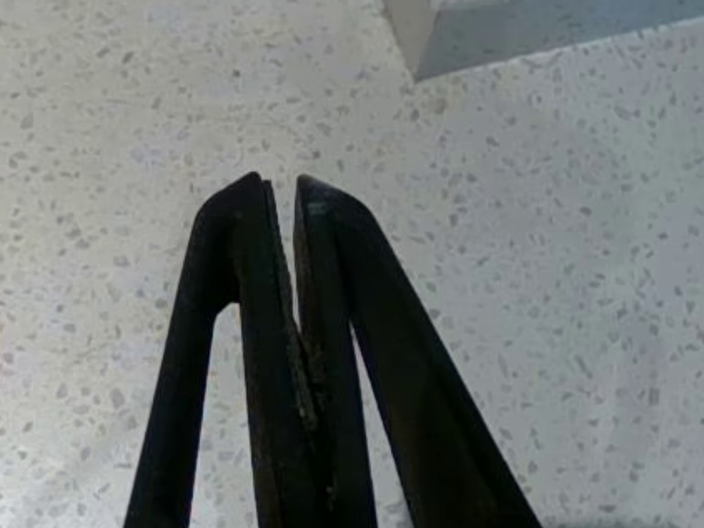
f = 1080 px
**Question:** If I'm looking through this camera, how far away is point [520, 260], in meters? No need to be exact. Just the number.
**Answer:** 0.37

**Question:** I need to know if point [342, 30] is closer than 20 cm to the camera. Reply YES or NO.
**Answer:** NO

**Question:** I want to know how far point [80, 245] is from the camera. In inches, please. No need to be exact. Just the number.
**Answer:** 14

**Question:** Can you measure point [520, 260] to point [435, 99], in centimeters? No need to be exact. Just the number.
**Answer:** 6

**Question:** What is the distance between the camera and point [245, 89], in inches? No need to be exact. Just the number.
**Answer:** 15

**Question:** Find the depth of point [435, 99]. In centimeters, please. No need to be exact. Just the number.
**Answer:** 38

